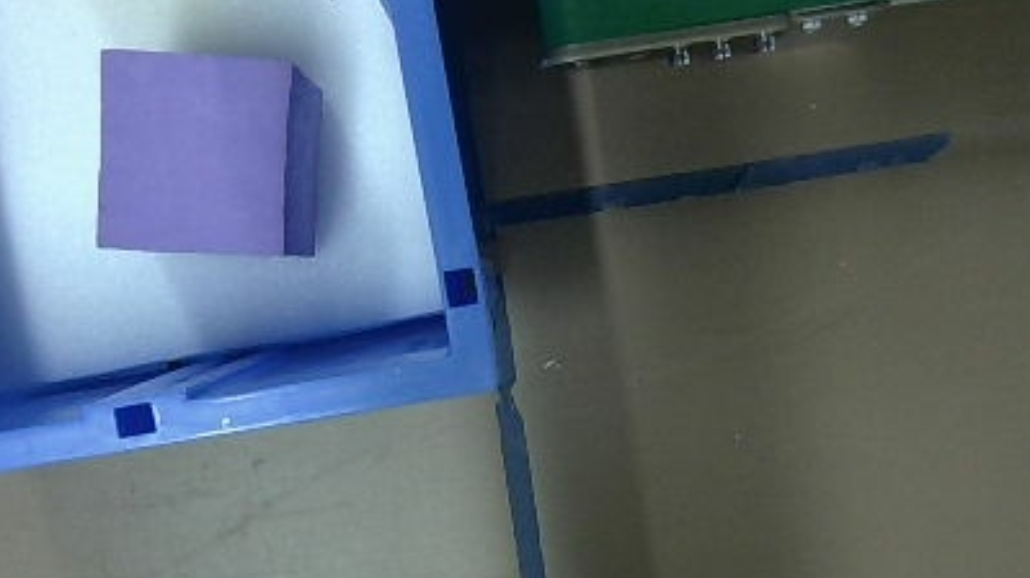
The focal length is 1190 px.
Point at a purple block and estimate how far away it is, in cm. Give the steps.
Pixel: (207, 135)
Endpoints: (102, 148), (313, 159)
Size in pixels = √((313 − 102)² + (159 − 148)²) = 211 px
Actual size ≈ 6.6 cm
Distance from the camera = focal length × actual size / size in pixels = 1190 × 6.6 / 211 = 37.2 cm
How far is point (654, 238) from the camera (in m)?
0.466
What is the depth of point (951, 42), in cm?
45.7
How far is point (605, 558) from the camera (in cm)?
48.1
